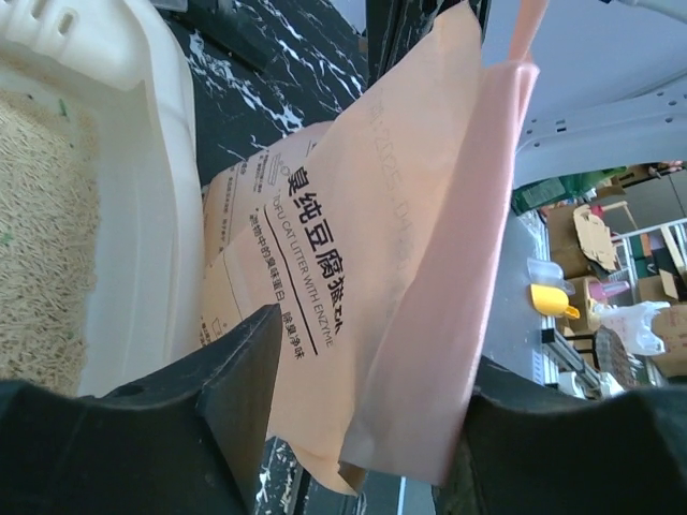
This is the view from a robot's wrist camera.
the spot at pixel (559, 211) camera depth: 115.8 in.
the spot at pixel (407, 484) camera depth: 17.1 in.
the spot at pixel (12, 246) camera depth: 9.4 in.
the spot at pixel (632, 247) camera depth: 133.5 in.
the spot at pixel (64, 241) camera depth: 10.3 in.
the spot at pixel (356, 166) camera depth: 6.2 in.
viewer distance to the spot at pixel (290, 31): 19.7 in.
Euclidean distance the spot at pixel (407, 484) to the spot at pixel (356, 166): 15.4 in.
